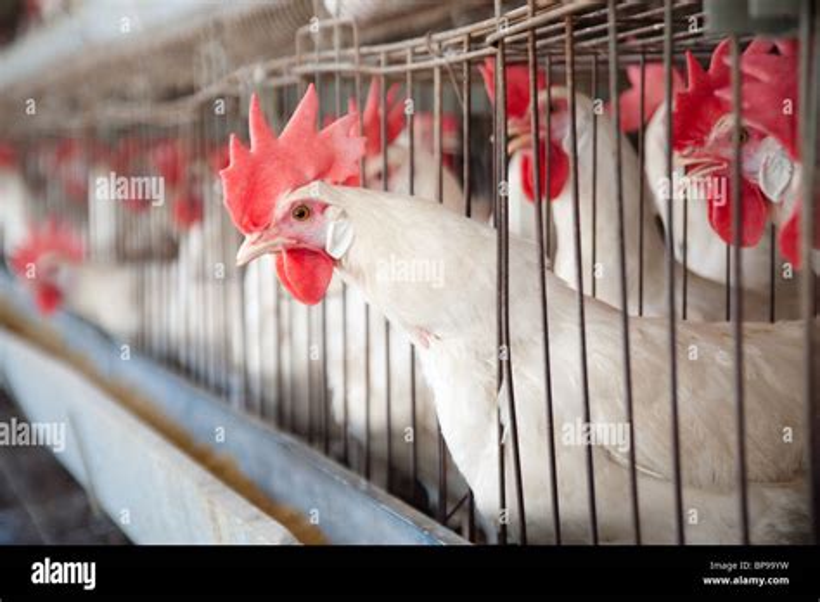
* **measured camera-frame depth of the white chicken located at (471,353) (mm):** 721
